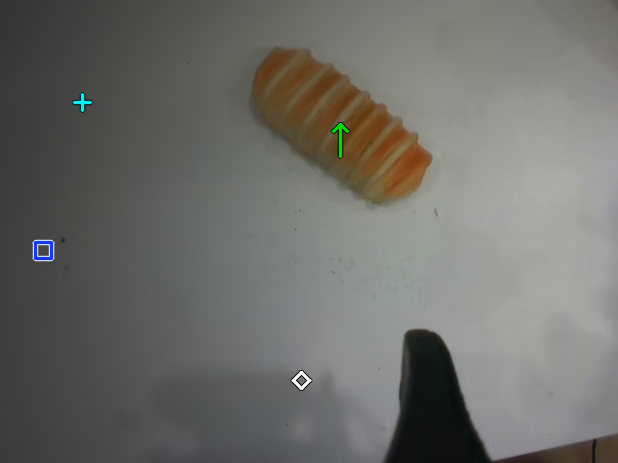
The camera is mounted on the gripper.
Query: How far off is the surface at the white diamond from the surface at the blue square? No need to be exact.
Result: 8 inches
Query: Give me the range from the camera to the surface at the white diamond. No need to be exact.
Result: 16 inches
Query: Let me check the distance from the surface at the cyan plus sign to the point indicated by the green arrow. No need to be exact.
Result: 8 inches
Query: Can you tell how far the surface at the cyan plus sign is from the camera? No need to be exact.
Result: 17 inches
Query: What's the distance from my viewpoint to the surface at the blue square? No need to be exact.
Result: 16 inches
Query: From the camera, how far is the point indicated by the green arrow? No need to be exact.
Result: 16 inches
